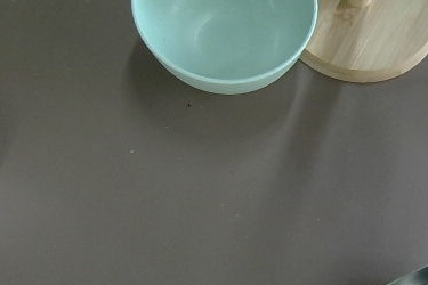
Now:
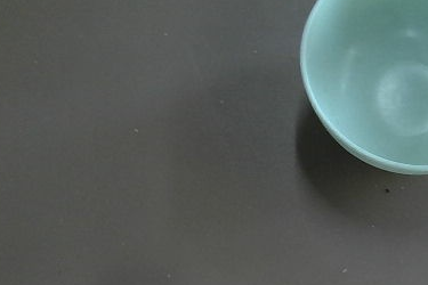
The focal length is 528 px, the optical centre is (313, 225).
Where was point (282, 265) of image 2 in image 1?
[85, 132]
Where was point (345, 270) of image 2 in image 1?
[132, 151]
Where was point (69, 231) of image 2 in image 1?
out of view
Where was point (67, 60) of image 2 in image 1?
out of view
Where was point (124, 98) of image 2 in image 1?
out of view
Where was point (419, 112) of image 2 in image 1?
[233, 55]
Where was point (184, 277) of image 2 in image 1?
[5, 117]
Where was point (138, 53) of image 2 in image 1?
out of view
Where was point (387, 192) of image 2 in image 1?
[189, 106]
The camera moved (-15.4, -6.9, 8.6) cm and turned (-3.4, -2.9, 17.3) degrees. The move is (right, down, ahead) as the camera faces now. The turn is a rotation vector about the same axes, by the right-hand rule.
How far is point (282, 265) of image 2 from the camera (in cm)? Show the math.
Match in image 1: (85, 132)
Lens distortion: small
Corrected for the turn = (85, 132) rotated by (3.4, 2.9, -17.3) degrees = (92, 170)
Disparity in x = 92 − 282 = -190 px
Pixels from centre = 92 − 313 = -221 px
Depth = (focal length × move right − pixels from centre × move ahead) ÷ disparity = (528 × (-15.4) − (-221) × 8.6) ÷ (-190) = (-8131.2 − (-1900.6)) ÷ (-190) = -6230.6 ÷ (-190) = 32.8 cm
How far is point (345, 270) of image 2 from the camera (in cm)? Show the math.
Match in image 1: (132, 151)
Lens distortion: small
Corrected for the turn = (132, 151) rotated by (3.4, 2.9, -17.3) degrees = (142, 174)
Disparity in x = 142 − 345 = -203 px
Pixels from centre = 142 − 313 = -171 px
Depth = (focal length × move right − pixels from centre × move ahead) ÷ disparity = (528 × (-15.4) − (-171) × 8.6) ÷ (-203) = (-8131.2 − (-1470.6)) ÷ (-203) = -6660.6 ÷ (-203) = 32.8 cm
